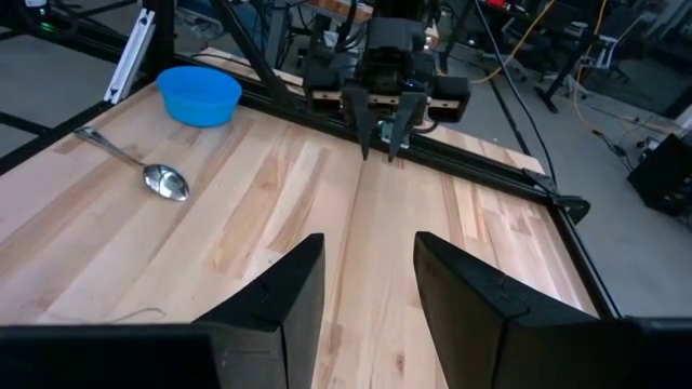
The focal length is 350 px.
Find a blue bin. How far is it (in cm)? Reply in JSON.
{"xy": [200, 91], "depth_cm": 56.1}
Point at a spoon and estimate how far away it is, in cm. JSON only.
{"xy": [164, 179], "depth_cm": 41.4}
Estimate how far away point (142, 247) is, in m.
0.351
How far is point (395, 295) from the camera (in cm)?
39.6
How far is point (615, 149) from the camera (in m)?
3.595
